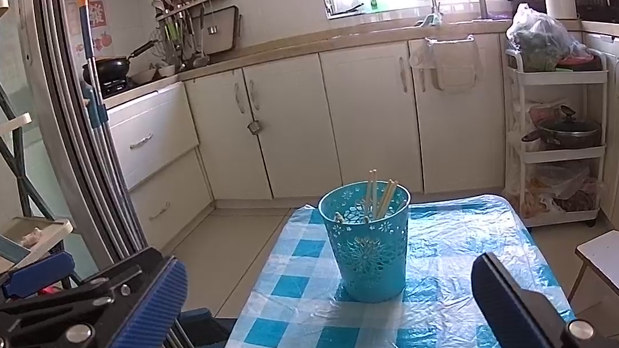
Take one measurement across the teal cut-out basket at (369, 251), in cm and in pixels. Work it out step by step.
Physical size: about 18.9 cm
Edges: (358, 300), (365, 181)
Size in the image = sqrt((365 - 358)^2 + (300 - 181)^2) = 119 px
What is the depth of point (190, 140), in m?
1.64
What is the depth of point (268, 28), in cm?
191.5
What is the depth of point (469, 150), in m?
1.38
